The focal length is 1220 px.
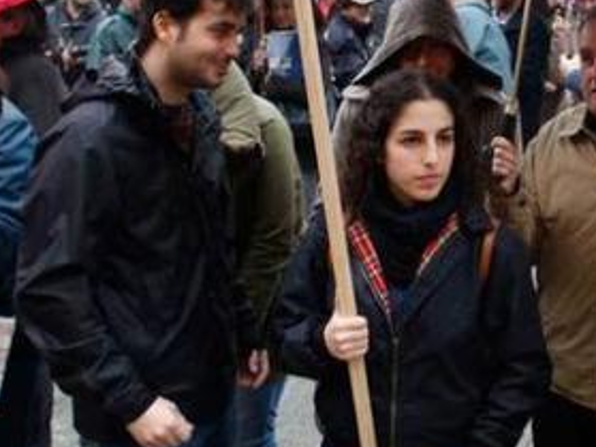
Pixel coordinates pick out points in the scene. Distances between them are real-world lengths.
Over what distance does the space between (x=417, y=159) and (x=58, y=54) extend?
826 cm

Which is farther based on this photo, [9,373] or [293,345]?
[9,373]

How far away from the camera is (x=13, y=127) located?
329cm

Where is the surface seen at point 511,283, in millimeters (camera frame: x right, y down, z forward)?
(470, 135, 2688)

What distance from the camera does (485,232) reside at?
2.72 m

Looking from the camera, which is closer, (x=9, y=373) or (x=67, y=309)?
(x=67, y=309)

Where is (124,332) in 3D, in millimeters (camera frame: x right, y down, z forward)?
(-369, 235, 2861)

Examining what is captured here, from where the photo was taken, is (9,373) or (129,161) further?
(9,373)

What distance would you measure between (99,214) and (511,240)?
0.90m

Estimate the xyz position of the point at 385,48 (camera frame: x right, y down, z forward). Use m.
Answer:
(0.23, -0.47, 3.30)

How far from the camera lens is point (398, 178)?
8.80 ft

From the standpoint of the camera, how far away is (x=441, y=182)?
8.85ft

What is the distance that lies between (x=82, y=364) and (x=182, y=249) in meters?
0.35

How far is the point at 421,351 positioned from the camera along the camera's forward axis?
2.67m

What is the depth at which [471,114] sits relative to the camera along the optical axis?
116 inches

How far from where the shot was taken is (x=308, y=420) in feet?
17.8

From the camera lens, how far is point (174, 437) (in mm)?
2774

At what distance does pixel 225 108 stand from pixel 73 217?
820 millimetres

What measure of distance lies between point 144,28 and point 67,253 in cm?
56

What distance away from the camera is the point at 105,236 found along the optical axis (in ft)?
9.23

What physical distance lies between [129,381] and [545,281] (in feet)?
3.44
